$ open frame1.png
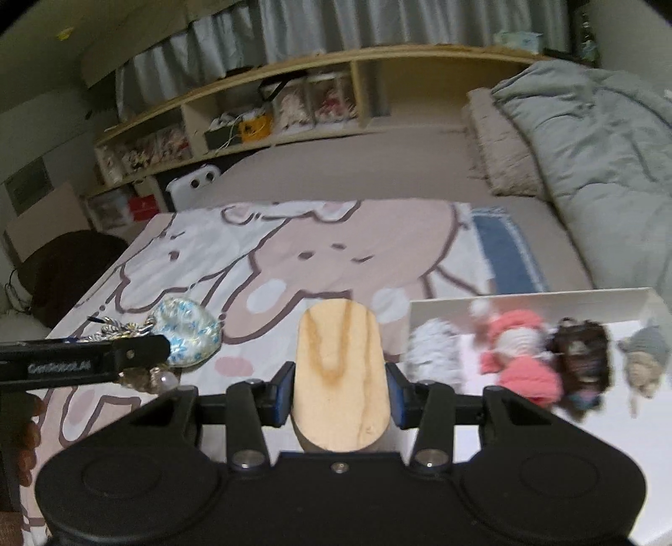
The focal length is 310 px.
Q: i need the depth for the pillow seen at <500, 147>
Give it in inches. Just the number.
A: 23.3
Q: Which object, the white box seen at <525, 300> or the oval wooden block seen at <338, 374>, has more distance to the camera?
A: white box
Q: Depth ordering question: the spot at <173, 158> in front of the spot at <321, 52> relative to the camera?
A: no
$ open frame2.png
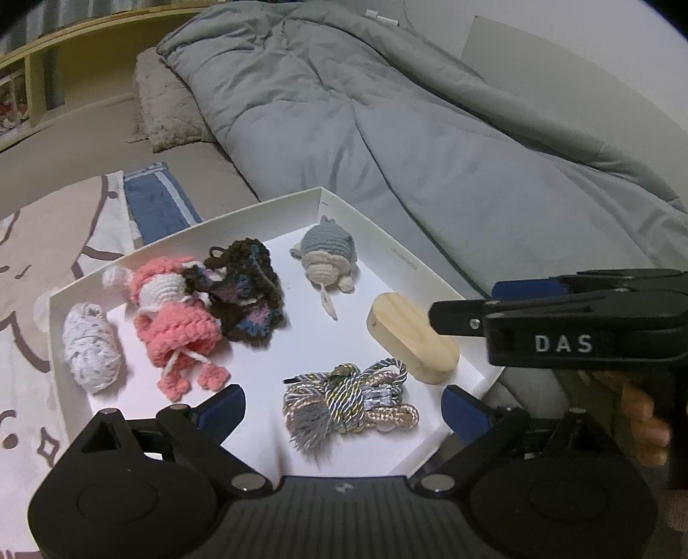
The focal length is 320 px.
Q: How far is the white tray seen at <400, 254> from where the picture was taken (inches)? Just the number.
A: 12.0
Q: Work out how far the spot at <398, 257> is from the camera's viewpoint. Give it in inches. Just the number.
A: 12.1
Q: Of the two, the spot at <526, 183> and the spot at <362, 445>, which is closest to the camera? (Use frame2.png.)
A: spot at <362, 445>
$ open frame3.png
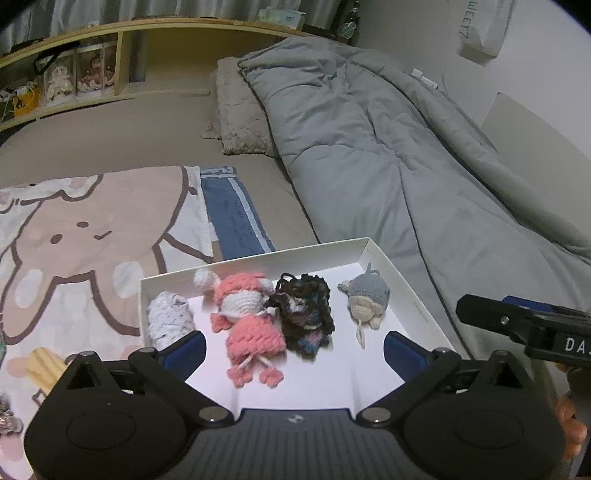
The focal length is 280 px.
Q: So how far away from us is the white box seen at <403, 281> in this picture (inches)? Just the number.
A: 13.7
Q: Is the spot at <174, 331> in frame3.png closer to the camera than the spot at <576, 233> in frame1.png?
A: yes
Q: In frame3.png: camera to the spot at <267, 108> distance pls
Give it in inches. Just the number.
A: 22.0
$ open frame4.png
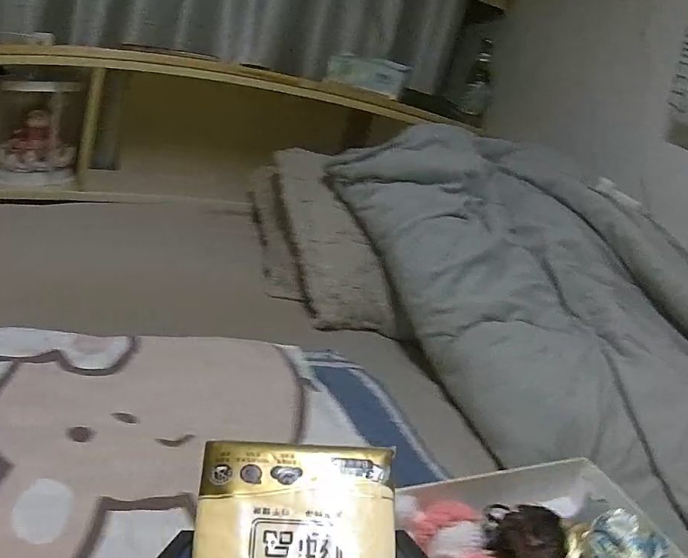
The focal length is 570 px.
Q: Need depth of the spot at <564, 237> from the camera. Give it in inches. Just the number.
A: 33.0
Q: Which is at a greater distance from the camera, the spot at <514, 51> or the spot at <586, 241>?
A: spot at <514, 51>
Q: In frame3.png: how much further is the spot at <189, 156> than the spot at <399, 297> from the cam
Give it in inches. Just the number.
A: 8.4
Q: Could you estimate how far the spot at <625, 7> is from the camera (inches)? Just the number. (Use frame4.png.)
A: 44.8
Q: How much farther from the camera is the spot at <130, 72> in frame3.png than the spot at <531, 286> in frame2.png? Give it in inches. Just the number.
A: 24.0
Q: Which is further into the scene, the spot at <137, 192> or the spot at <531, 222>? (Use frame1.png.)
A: spot at <137, 192>
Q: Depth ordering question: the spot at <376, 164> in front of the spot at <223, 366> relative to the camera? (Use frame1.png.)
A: no
